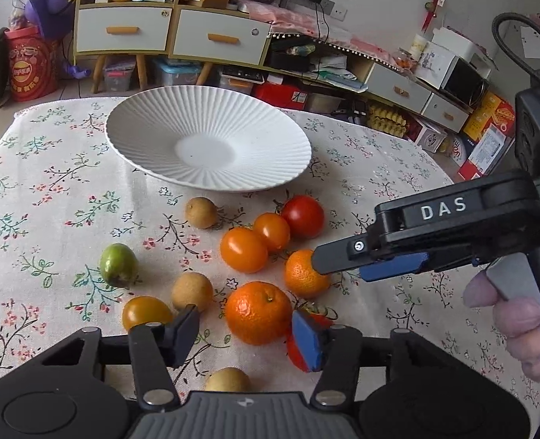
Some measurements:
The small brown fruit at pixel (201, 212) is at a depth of 8.7 inches.
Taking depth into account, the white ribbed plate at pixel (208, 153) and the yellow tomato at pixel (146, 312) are 7.6 inches apart.
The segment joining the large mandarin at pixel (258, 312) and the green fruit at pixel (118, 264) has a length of 3.6 inches.
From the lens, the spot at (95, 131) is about 11.3 inches away.
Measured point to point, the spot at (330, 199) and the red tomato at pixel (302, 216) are 3.3 inches apart.
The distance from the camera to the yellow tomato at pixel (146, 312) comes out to 5.9 inches.
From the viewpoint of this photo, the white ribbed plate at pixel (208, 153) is 11.8 inches away.
